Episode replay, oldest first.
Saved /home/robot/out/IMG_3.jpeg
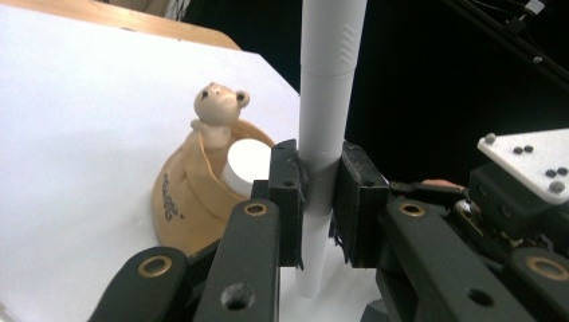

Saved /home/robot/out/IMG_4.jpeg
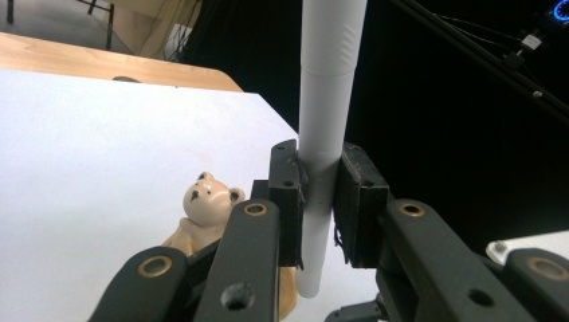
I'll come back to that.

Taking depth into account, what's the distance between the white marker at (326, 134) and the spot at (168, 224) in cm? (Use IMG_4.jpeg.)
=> 20.0 centimetres
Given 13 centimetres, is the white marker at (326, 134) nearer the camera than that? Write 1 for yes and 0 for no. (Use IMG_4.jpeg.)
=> 1
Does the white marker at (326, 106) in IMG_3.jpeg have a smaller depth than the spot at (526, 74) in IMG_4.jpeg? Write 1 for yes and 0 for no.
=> 1
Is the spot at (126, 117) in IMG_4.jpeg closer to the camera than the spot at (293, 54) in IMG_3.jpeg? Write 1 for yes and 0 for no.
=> 1
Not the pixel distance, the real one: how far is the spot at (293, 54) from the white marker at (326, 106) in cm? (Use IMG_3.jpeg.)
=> 116.2 centimetres
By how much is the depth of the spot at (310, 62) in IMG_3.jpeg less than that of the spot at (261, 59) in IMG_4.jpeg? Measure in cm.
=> 115.1 centimetres
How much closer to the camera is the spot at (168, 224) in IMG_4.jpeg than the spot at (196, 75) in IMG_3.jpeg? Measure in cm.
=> 13.5 centimetres
